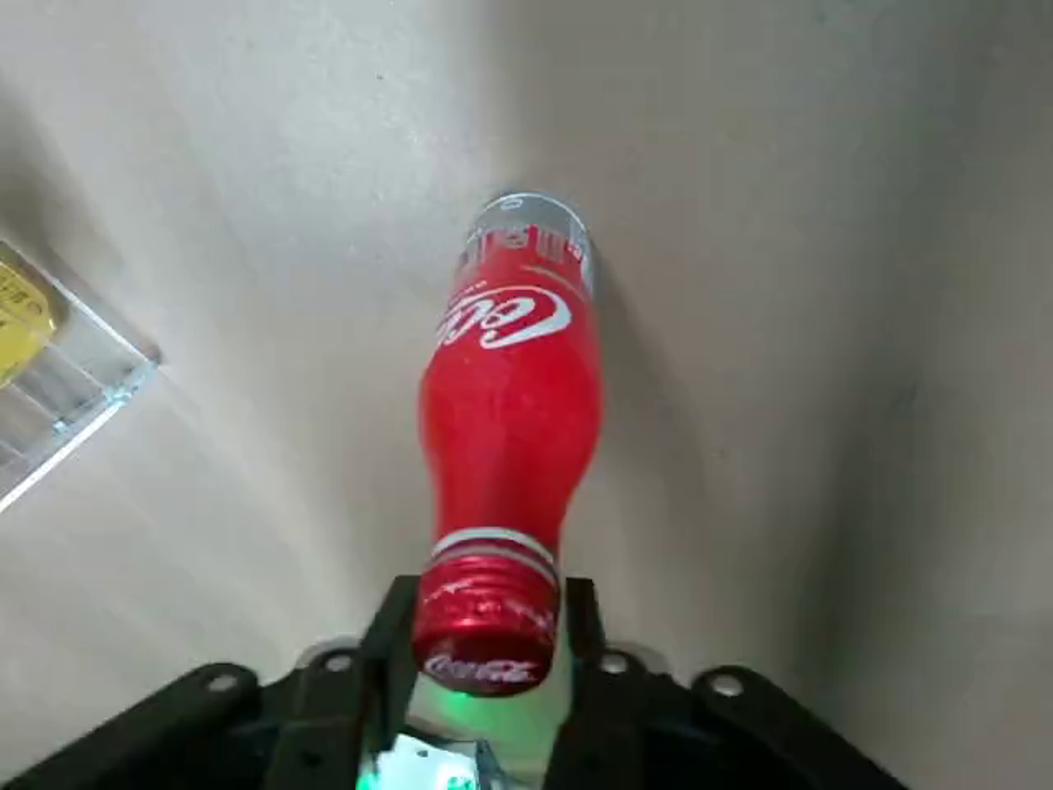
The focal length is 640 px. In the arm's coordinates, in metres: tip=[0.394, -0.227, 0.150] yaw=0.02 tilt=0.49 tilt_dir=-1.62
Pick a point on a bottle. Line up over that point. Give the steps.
Bottle: at (510, 395)
Going straight down, the gripper lands at: (527, 317)
Error right in the picture ≈ 0.004 m
Error up in the picture ≈ 0.045 m (as if seen from straight overhead; perspective puts the point's pixel below the landing spot)
Picture right, in the arm's axes = (cos(yaw), sin(yaw)) = (cos(0.02), sin(0.02)) = (1.000, 0.020)
Picture up, in the arm's axes = (-sin(yaw), cos(yaw)) = (-0.020, 1.000)
Move = error right * picture right + error up * picture up = 0.004 * (1.000, 0.020) + 0.045 * (-0.020, 1.000) = (0.003, 0.045) m
Goal = tip + move = (0.394, -0.227) + (0.003, 0.045) = (0.397, -0.182) m
Distance to move = sqrt(0.003^2 + 0.045^2) = 0.045 m
Lined up already (within 0.02 m)? 0.045 >= 0.02, so no
